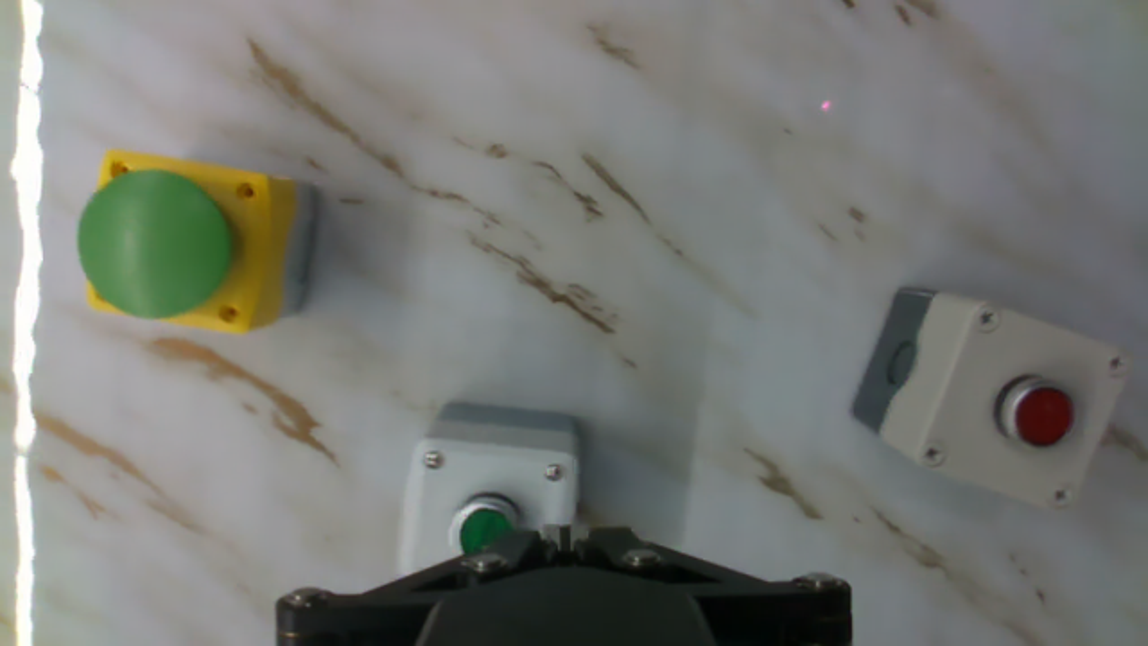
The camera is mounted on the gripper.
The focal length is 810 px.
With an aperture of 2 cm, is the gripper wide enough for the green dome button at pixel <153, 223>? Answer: No.
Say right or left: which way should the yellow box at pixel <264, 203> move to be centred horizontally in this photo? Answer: Right.
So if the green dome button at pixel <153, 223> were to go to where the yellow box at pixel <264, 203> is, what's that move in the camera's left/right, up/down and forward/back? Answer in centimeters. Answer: Right 3.4 cm, up 1.1 cm, forward 2.4 cm.
